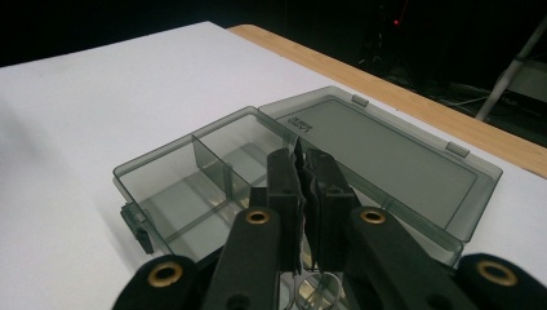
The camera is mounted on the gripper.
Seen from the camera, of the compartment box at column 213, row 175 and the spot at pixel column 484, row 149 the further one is the spot at pixel column 484, row 149.
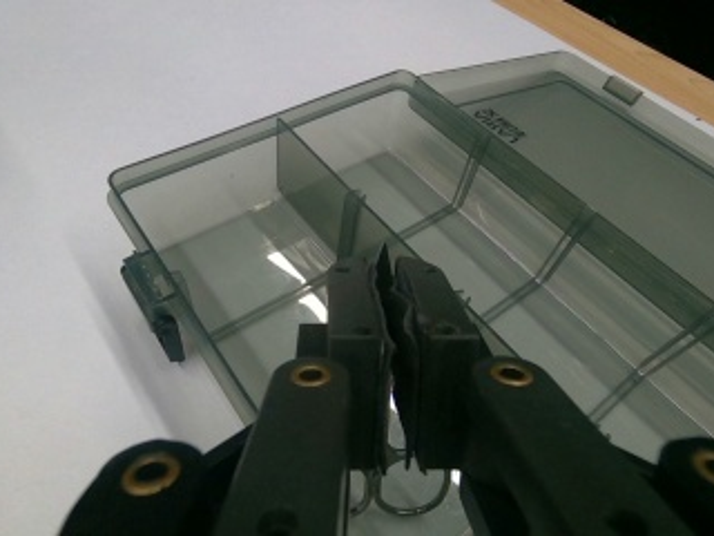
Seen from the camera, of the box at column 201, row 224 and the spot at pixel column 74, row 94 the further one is the spot at pixel column 74, row 94.
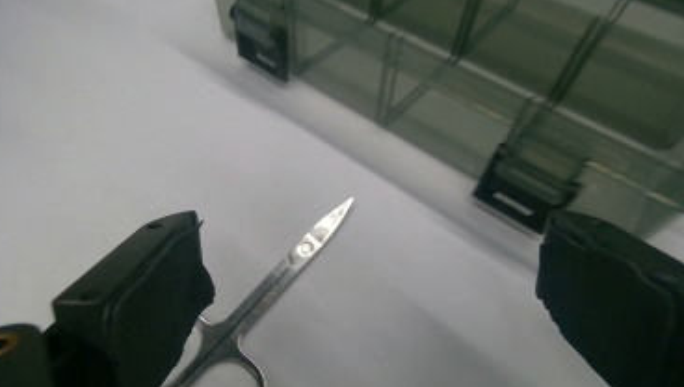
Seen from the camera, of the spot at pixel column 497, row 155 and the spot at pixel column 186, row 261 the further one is the spot at pixel column 497, row 155.
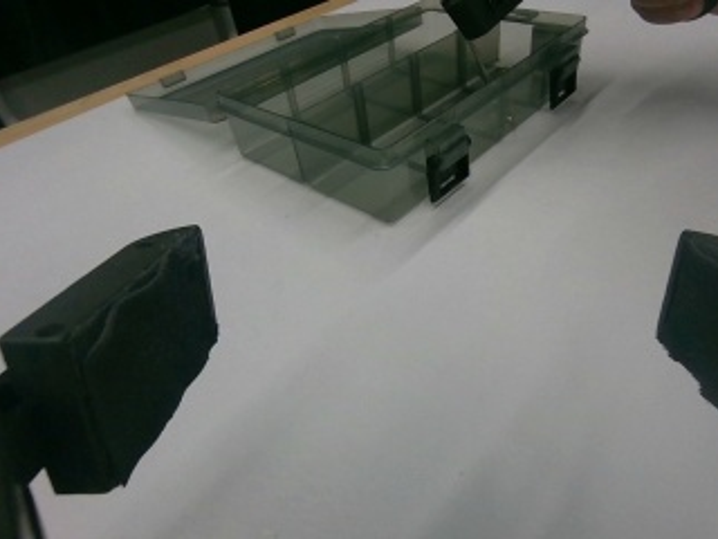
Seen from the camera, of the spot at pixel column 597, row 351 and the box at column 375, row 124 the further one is the box at column 375, row 124.
